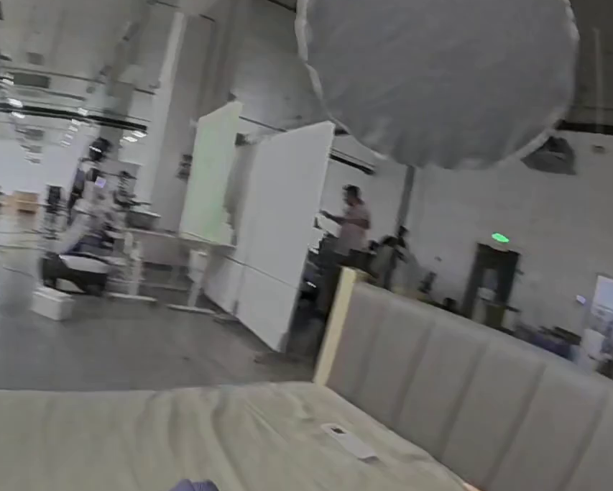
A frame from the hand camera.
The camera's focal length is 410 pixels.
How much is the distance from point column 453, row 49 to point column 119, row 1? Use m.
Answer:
6.64m
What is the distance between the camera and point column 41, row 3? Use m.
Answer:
5.41m
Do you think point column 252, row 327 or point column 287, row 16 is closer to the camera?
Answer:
point column 252, row 327
